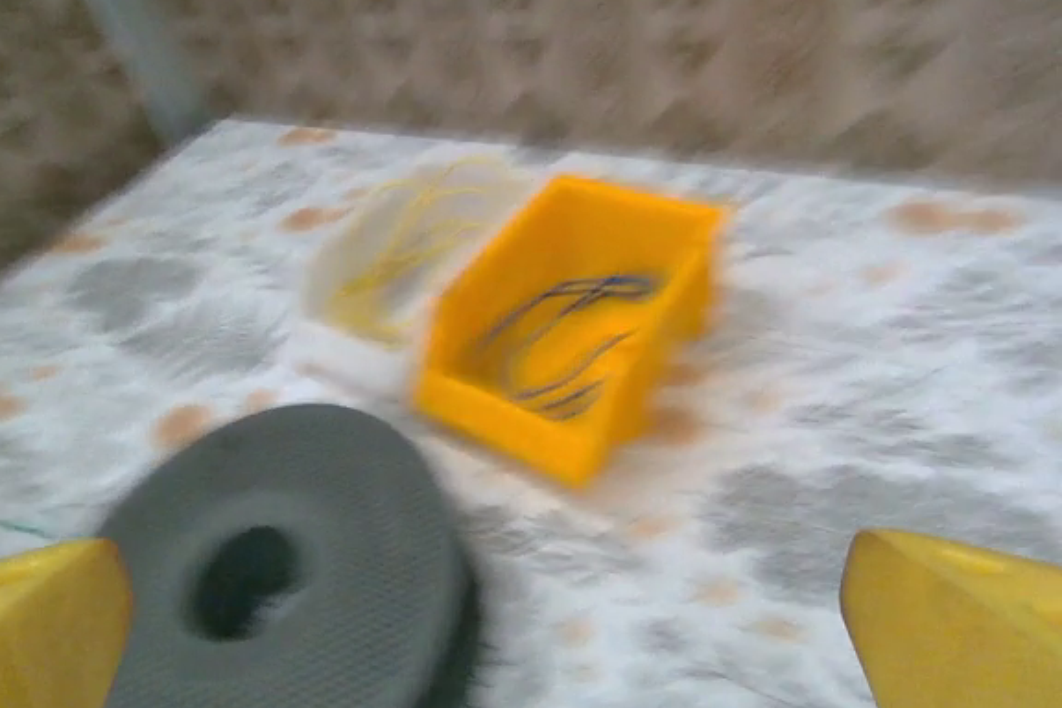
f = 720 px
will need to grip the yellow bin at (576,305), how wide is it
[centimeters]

Around 12.5 cm

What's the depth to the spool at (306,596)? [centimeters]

Around 30.6 cm

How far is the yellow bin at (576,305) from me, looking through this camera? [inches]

Around 18.9 in

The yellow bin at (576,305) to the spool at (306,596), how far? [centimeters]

Around 25.4 cm

